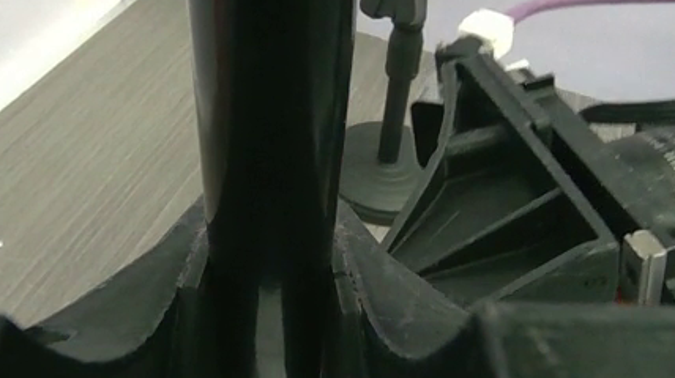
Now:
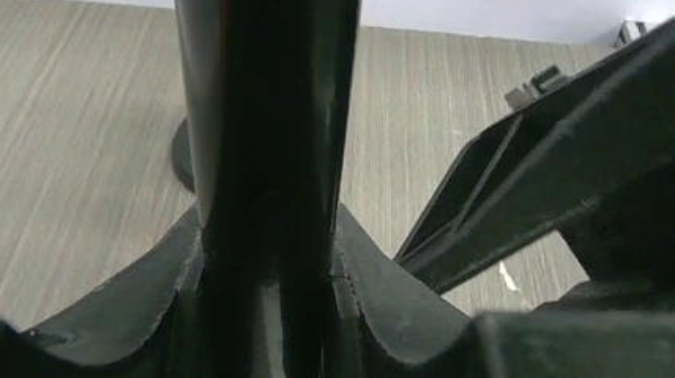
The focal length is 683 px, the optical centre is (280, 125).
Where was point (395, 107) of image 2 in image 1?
hidden
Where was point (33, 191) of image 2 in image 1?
[189, 165]
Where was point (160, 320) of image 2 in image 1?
on the gripper
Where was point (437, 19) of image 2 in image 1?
[620, 91]
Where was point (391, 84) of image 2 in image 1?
hidden
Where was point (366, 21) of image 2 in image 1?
hidden
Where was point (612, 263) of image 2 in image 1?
moved
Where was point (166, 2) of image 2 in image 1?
hidden
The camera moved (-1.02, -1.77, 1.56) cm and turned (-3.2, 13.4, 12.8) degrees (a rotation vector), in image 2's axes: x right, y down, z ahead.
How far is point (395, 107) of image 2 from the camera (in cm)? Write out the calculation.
Match in image 1: hidden, so can't triangulate
Depth by eye ≈ 60.0 cm
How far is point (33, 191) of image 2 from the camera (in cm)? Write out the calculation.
Match in image 1: (189, 165)
Lens distortion: small
Without the rotation = (189, 165) rotated by (3.2, -13.4, -12.8) degrees = (28, 167)
Shift in y = 167 − 191 = -24 px
Pixels from centre = 167 − 125 = 42 px
Depth = (focal length × move down − pixels from centre × move ahead) / shift = (683 × (-1.77) − 42 × 1.56) / (-24) = (-1208.91 − 65.52) / (-24) = -1274.43 / (-24) = 53.1 cm
